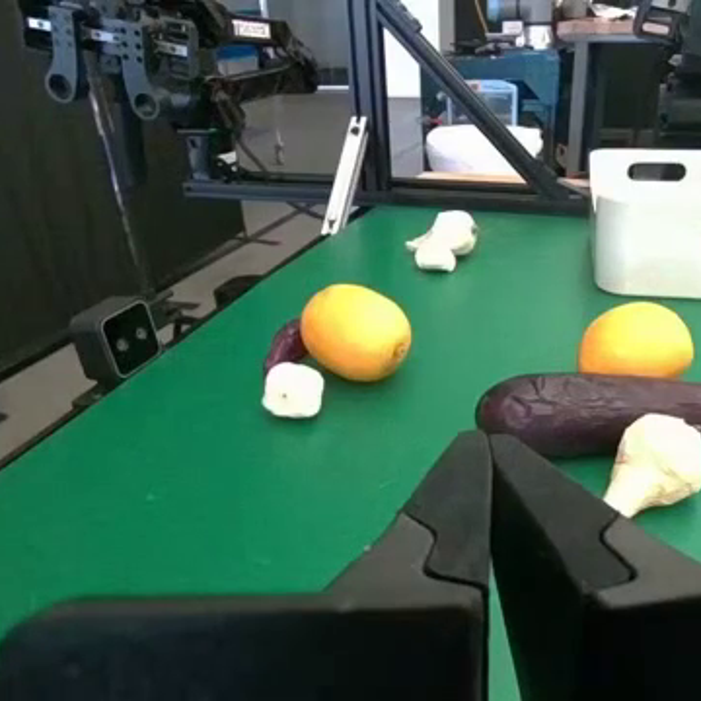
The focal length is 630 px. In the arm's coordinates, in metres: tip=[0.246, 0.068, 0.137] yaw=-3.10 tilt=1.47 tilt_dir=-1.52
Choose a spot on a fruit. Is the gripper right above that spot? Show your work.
Fruit: at (355, 324)
Spot straight below the gripper: below the picture
Offset right in the picture ≈ -0.060 m
Offset up in the picture ≈ 0.258 m
Picture right, in the arm's axes = (cos(yaw), sin(yaw)) = (cos(-3.10), sin(-3.10)) = (-0.999, -0.042)
Picture up, in the arm's axes = (-sin(yaw), cos(yaw)) = (0.042, -0.999)
Move = offset right × picture right + offset up × picture up = -0.060 × (-0.999, -0.042) + 0.258 × (0.042, -0.999) = (0.071, -0.255) m
Target = tip + move = (0.246, 0.068) + (0.071, -0.255) = (0.317, -0.187) m
Length of the move = √(0.071² + (-0.255)²) = 0.265 m
Lined up (within 0.02 m)? 0.265 ≥ 0.02, so no
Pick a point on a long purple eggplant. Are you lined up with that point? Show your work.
Long purple eggplant: at (571, 409)
Spot straight below the gripper: below the picture
Offset right in the picture ≈ 0.056 m
Offset up in the picture ≈ 0.182 m
Picture right, in the arm's axes = (cos(yaw), sin(yaw)) = (cos(-3.10), sin(-3.10)) = (-0.999, -0.042)
Picture up, in the arm's axes = (-sin(yaw), cos(yaw)) = (0.042, -0.999)
Move = offset right × picture right + offset up × picture up = 0.056 × (-0.999, -0.042) + 0.182 × (0.042, -0.999) = (-0.048, -0.184) m
Target = tip + move = (0.246, 0.068) + (-0.048, -0.184) = (0.198, -0.116) m
Length of the move = √((-0.048)² + (-0.184)²) = 0.190 m
Lined up (within 0.02 m)? 0.190 ≥ 0.02, so no
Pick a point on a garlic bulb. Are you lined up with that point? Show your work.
Garlic bulb: at (657, 470)
Spot straight below the gripper: below the picture
Offset right in the picture ≈ 0.087 m
Offset up in the picture ≈ 0.142 m
Picture right, in the arm's axes = (cos(yaw), sin(yaw)) = (cos(-3.10), sin(-3.10)) = (-0.999, -0.042)
Picture up, in the arm's axes = (-sin(yaw), cos(yaw)) = (0.042, -0.999)
Move = offset right × picture right + offset up × picture up = 0.087 × (-0.999, -0.042) + 0.142 × (0.042, -0.999) = (-0.081, -0.146) m
Target = tip + move = (0.246, 0.068) + (-0.081, -0.146) = (0.165, -0.078) m
Length of the move = √((-0.081)² + (-0.146)²) = 0.167 m
Lined up (within 0.02 m)? 0.167 ≥ 0.02, so no
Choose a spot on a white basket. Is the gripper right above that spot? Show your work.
White basket: at (684, 230)
Spot straight below the gripper: below the picture
Offset right in the picture ≈ 0.178 m
Offset up in the picture ≈ 0.379 m
Picture right, in the arm's axes = (cos(yaw), sin(yaw)) = (cos(-3.10), sin(-3.10)) = (-0.999, -0.042)
Picture up, in the arm's axes = (-sin(yaw), cos(yaw)) = (0.042, -0.999)
Move = offset right × picture right + offset up × picture up = 0.178 × (-0.999, -0.042) + 0.379 × (0.042, -0.999) = (-0.162, -0.386) m
Target = tip + move = (0.246, 0.068) + (-0.162, -0.386) = (0.084, -0.318) m
Length of the move = √((-0.162)² + (-0.386)²) = 0.419 m
Lined up (within 0.02 m)? 0.419 ≥ 0.02, so no
